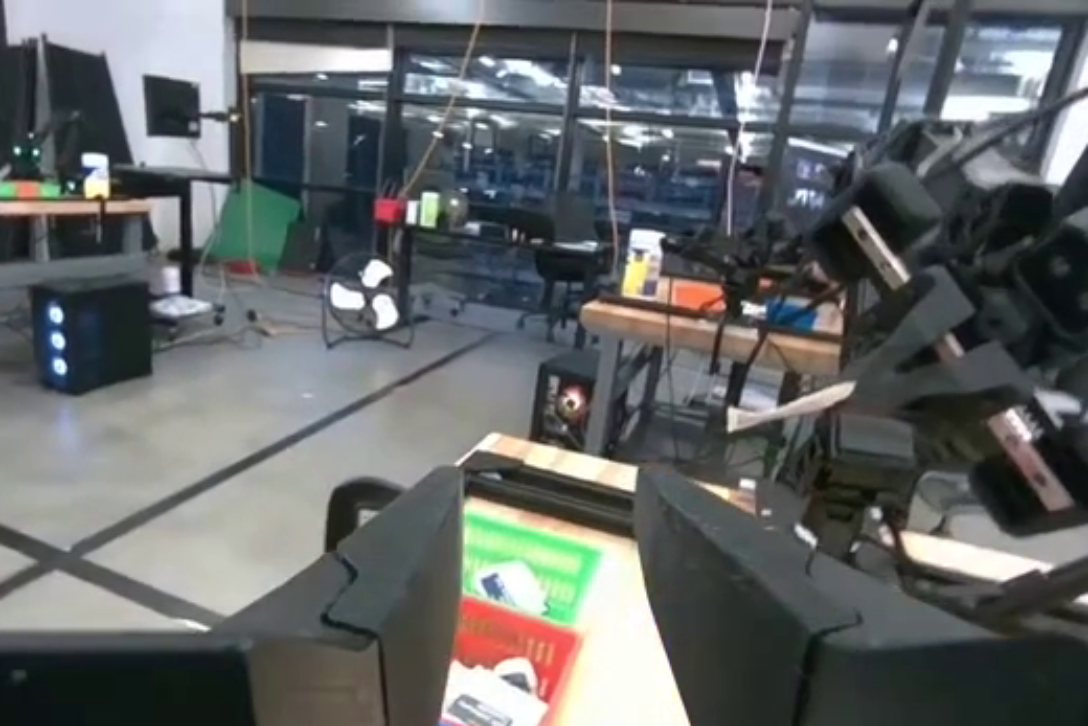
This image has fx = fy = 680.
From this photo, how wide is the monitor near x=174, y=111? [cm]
It's about 30.7 cm across.
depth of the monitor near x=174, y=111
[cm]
The monitor near x=174, y=111 sits about 379.7 cm away.
